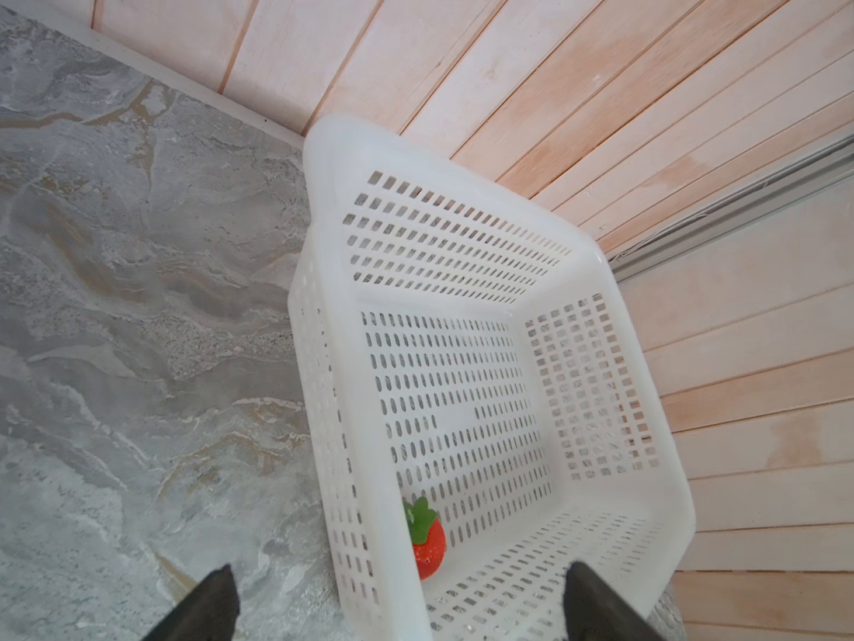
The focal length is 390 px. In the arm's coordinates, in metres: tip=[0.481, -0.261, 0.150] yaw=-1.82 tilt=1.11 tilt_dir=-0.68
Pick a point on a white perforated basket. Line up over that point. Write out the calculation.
White perforated basket: at (481, 395)
Where the gripper would land: (218, 578)
Error right in the picture ~ 0.199 m
Error up in the picture ~ 0.135 m
Picture right, in the arm's axes = (cos(yaw), sin(yaw)) = (cos(-1.82), sin(-1.82)) = (-0.247, -0.969)
Picture up, in the arm's axes = (-sin(yaw), cos(yaw)) = (0.969, -0.247)
Move = error right * picture right + error up * picture up = 0.199 * (-0.247, -0.969) + 0.135 * (0.969, -0.247) = (0.082, -0.226) m
New position = tip + move = (0.481, -0.261) + (0.082, -0.226) = (0.563, -0.487) m
Distance to move = sqrt(0.082**2 + (-0.226)**2) = 0.240 m
Already lined up (within 0.02 m)? 0.240 >= 0.02, so no
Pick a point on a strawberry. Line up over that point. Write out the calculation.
Strawberry: at (426, 532)
Where the gripper would land: (218, 578)
Error right in the picture ~ 0.116 m
Error up in the picture ~ 0.024 m
Picture right, in the arm's axes = (cos(yaw), sin(yaw)) = (cos(-1.82), sin(-1.82)) = (-0.247, -0.969)
Picture up, in the arm's axes = (-sin(yaw), cos(yaw)) = (0.969, -0.247)
Move = error right * picture right + error up * picture up = 0.116 * (-0.247, -0.969) + 0.024 * (0.969, -0.247) = (-0.005, -0.118) m
New position = tip + move = (0.481, -0.261) + (-0.005, -0.118) = (0.476, -0.379) m
Distance to move = sqrt((-0.005)**2 + (-0.118)**2) = 0.118 m
Already lined up (within 0.02 m)? 0.118 >= 0.02, so no
